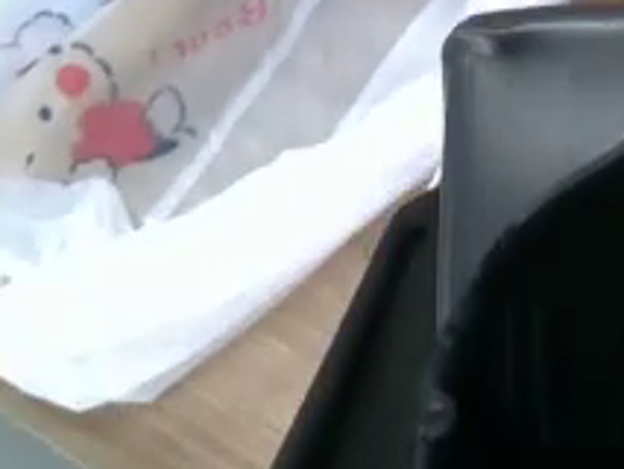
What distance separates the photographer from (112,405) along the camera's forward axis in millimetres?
438

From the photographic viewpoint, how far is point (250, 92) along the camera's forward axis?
47.2 cm

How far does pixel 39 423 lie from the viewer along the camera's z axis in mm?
451

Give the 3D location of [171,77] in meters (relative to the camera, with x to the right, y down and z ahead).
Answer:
(-0.065, -0.076, 0.498)

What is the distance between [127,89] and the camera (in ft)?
1.658

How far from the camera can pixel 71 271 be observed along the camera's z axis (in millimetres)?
372

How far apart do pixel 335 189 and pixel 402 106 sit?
4.1 cm

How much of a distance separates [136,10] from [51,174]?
8.7 cm

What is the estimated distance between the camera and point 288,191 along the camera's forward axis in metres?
0.377

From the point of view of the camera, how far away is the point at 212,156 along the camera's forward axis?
1.537 feet

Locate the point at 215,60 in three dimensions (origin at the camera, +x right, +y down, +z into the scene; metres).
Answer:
(-0.043, -0.084, 0.489)

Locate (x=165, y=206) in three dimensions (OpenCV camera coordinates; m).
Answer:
(-0.064, -0.013, 0.470)

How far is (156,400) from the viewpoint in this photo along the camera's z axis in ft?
1.407

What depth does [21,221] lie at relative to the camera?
45.3 centimetres
